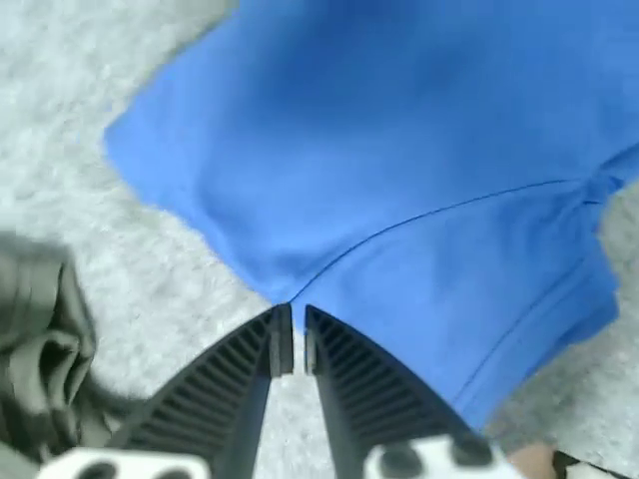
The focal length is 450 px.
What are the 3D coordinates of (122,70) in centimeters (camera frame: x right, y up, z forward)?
(-8.2, 7.1, 19.0)

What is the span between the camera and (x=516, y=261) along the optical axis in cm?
20.1

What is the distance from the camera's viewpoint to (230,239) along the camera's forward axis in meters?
0.20

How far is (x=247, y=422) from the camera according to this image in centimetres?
9.6

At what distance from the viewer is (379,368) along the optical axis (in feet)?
0.34

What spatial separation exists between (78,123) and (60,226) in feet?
0.16

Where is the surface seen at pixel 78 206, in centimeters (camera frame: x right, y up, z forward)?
(-11.0, 1.6, 20.8)

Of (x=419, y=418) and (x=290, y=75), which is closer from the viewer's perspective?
(x=419, y=418)

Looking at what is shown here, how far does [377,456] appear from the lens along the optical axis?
74 mm

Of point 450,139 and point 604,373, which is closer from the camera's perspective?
point 450,139

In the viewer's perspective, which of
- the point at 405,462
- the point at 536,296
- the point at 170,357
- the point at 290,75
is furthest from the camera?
the point at 170,357

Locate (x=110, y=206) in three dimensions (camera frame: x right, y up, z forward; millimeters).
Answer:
(-95, 16, 207)

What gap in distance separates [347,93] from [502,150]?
0.07 meters

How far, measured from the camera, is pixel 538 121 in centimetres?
18.4

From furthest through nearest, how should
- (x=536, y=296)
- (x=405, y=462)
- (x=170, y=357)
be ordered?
(x=170, y=357)
(x=536, y=296)
(x=405, y=462)

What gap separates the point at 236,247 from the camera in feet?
0.66

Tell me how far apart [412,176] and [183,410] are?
136mm

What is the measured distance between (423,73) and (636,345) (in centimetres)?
16.2

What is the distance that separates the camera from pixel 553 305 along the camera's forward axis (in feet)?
0.67

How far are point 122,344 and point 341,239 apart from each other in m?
0.13

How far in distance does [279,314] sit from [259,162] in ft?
0.28

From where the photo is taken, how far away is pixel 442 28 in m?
0.18

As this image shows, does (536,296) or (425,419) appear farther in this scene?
(536,296)
